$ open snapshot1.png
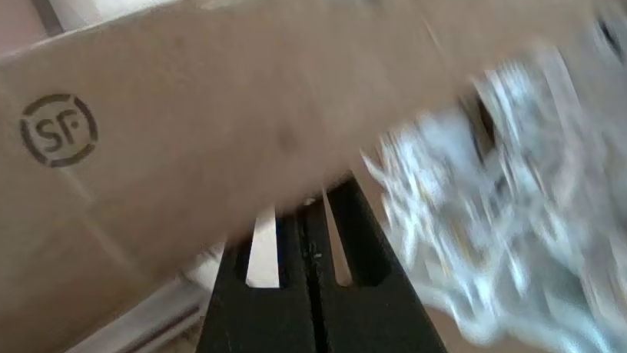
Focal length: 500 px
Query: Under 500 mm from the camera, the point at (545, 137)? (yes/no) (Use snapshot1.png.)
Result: yes
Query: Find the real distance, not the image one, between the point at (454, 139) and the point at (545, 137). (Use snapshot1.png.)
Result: 61 mm
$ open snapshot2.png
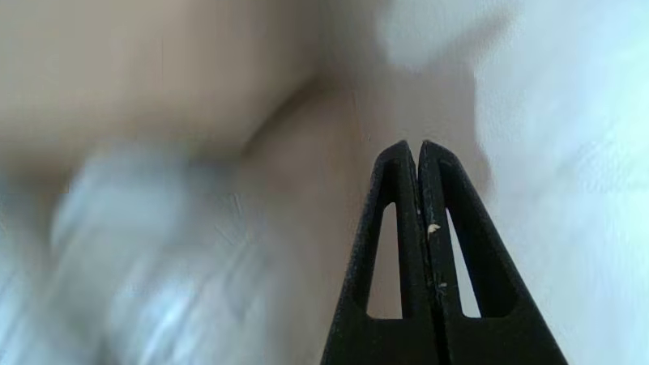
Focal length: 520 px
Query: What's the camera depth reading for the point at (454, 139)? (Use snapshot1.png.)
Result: 348 mm
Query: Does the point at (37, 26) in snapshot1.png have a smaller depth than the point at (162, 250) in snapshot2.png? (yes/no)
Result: no
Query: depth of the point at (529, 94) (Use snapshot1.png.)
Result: 302 mm
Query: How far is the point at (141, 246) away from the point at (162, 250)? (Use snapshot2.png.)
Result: 10 mm
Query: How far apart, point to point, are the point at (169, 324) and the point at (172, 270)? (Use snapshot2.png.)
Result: 24 mm
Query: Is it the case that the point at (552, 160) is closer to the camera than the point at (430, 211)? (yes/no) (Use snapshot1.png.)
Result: yes
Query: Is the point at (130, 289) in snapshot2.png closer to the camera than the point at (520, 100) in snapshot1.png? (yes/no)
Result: yes
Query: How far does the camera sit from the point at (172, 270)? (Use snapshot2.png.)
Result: 244 mm
